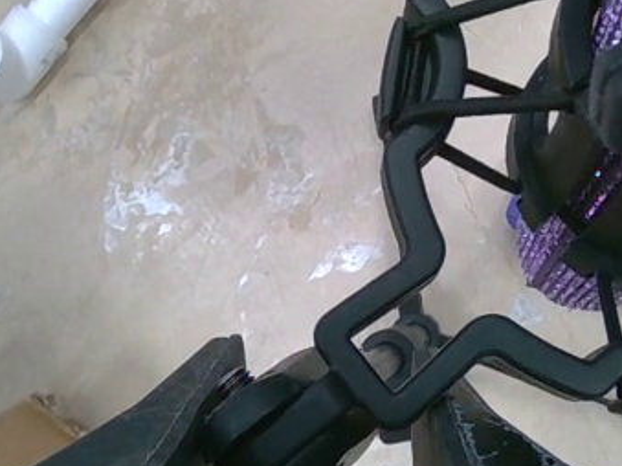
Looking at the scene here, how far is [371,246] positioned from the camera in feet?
1.362

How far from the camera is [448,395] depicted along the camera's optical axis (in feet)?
0.365

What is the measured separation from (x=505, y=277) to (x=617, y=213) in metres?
0.289

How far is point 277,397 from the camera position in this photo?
0.361 feet

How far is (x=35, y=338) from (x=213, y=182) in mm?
133

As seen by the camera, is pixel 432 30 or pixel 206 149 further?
pixel 206 149

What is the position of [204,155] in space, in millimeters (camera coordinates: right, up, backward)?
(-57, 42, -438)

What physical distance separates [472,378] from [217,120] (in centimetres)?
19.4

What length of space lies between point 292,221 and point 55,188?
0.452 ft

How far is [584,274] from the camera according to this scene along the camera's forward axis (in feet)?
0.433

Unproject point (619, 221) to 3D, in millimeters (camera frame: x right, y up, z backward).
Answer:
(47, 2, -118)

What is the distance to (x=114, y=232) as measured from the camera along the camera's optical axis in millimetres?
446

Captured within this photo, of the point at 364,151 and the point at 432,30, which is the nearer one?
the point at 432,30

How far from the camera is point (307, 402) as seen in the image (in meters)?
0.107

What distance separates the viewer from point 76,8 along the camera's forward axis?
438 mm

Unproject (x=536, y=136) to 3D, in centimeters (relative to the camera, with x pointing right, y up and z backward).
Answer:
(3.8, 1.6, -13.0)

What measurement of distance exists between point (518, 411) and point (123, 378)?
212 millimetres

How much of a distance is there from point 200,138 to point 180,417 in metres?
0.347

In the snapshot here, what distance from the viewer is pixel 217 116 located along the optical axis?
0.437m

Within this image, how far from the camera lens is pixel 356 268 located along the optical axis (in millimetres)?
416
